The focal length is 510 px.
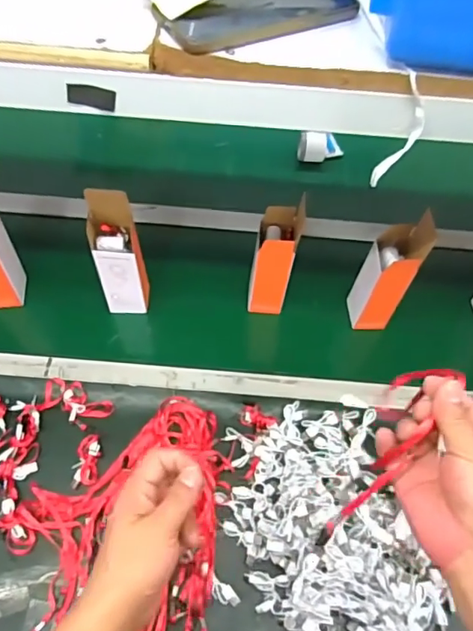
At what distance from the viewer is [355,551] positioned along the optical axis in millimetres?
649

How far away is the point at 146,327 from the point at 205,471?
30.9 centimetres

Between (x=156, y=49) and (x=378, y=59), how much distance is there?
6.69 inches

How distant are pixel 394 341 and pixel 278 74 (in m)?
0.65

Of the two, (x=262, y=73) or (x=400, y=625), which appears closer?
(x=262, y=73)

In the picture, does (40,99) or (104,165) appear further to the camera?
(104,165)

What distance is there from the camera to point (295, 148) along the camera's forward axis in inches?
43.91

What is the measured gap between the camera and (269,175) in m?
1.18

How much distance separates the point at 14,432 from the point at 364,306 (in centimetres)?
58.2

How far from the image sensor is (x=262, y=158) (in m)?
1.16

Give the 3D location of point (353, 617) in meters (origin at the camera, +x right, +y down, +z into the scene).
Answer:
(0.149, 0.384, 0.663)

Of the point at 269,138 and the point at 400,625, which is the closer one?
the point at 400,625

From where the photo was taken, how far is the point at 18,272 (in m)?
0.89

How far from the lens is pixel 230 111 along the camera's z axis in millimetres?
438

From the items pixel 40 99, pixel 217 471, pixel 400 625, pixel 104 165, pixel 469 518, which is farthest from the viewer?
pixel 104 165

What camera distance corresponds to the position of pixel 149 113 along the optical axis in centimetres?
42.8

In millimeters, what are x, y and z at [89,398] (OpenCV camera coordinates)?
(-232, 131, 811)

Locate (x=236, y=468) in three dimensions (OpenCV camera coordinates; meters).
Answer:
(-0.001, 0.225, 0.763)

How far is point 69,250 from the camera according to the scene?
3.153ft

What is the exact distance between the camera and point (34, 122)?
159.3 centimetres

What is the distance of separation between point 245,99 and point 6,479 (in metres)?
0.62

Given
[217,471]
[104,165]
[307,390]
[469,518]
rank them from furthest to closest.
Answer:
[104,165] → [307,390] → [217,471] → [469,518]

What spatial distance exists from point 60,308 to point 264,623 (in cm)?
63.5
